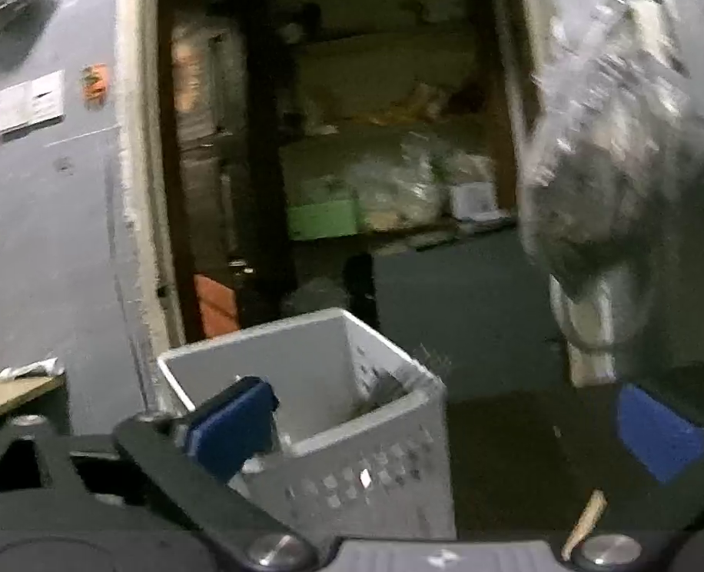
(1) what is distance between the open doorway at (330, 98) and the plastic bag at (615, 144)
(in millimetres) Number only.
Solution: 1657
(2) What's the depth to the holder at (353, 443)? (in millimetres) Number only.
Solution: 245
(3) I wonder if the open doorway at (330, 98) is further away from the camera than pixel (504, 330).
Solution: Yes.
